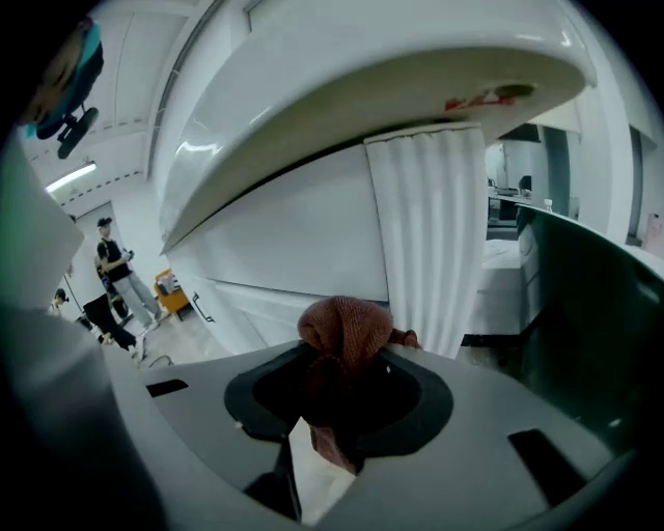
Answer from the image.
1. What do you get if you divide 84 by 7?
It's 12.
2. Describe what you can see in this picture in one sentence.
A gripper with dark pads is by a bunched reddish-brown cloth in a bright white room, with a large curved white structure overhead and people standing in the background at the left.
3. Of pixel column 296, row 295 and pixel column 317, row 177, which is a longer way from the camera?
pixel column 296, row 295
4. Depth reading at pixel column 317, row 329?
About 8.9 cm from the camera.
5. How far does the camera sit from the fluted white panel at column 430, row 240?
Its depth is about 6.8 cm.
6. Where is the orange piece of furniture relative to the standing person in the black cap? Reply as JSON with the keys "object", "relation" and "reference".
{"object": "orange piece of furniture", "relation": "next to", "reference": "standing person in the black cap"}
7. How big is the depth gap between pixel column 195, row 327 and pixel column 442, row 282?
Roughly 118.8 cm.
